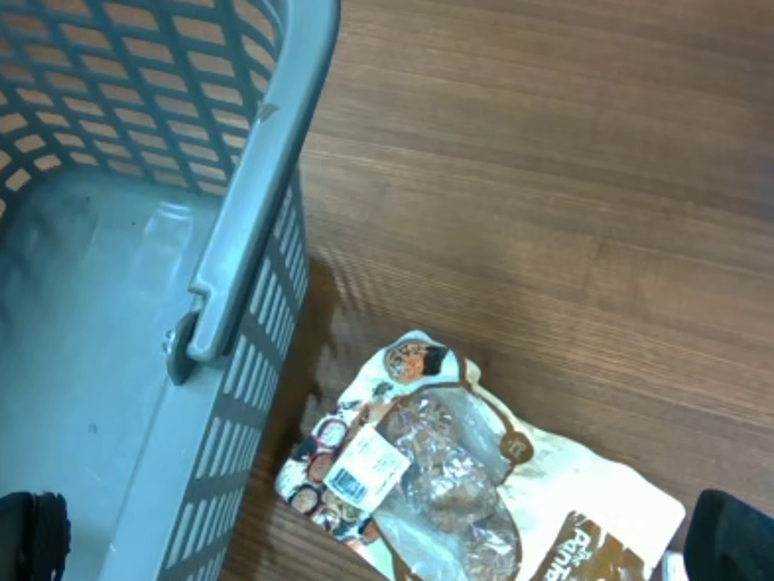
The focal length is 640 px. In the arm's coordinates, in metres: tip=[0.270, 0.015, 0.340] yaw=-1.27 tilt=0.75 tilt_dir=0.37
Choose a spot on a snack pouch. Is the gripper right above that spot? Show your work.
Snack pouch: pixel (515, 528)
Spot straight below the gripper: (397, 501)
Gap right in the image ~ 0.074 m
Gap up in the image ~ -0.016 m
Image right, in the arm's axes = (cos(yaw), sin(yaw)) = (cos(-1.27), sin(-1.27)) = (0.296, -0.955)
Image up, in the arm's axes = (-sin(yaw), cos(yaw)) = (0.955, 0.296)
Move = gap right * image right + gap up * image up = 0.074 * (0.296, -0.955) + (-0.016) * (0.955, 0.296) = (0.007, -0.075) m
Target = tip + move = (0.270, 0.015) + (0.007, -0.075) = (0.277, -0.060) m
Length of the move = sqrt(0.007**2 + (-0.075)**2) = 0.075 m
Lined up (within 0.02 m)? 0.075 >= 0.02, so no
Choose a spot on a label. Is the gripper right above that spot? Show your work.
Label: pixel (371, 465)
Spot straight below the gripper: (397, 501)
Gap right in the image ~ -0.017 m
Gap up in the image ~ 0.022 m
Image right, in the arm's axes = (cos(yaw), sin(yaw)) = (cos(-1.27), sin(-1.27)) = (0.296, -0.955)
Image up, in the arm's axes = (-sin(yaw), cos(yaw)) = (0.955, 0.296)
Move = gap right * image right + gap up * image up = -0.017 * (0.296, -0.955) + 0.022 * (0.955, 0.296) = (0.016, 0.023) m
Target = tip + move = (0.270, 0.015) + (0.016, 0.023) = (0.286, 0.038) m
Length of the move = sqrt(0.016**2 + 0.023**2) = 0.028 m
Lined up (within 0.02 m)? 0.028 >= 0.02, so no
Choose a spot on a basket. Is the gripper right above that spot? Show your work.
Basket: pixel (24, 109)
Spot straight below the gripper: (397, 501)
Gap right in the image ~ -0.241 m
Gap up in the image ~ 0.242 m
Image right, in the arm's axes = (cos(yaw), sin(yaw)) = (cos(-1.27), sin(-1.27)) = (0.296, -0.955)
Image up, in the arm's axes = (-sin(yaw), cos(yaw)) = (0.955, 0.296)
Move = gap right * image right + gap up * image up = -0.241 * (0.296, -0.955) + 0.242 * (0.955, 0.296) = (0.160, 0.302) m
Target = tip + move = (0.270, 0.015) + (0.160, 0.302) = (0.430, 0.317) m
Length of the move = sqrt(0.160**2 + 0.302**2) = 0.342 m
Lined up (within 0.02 m)? 0.342 >= 0.02, so no
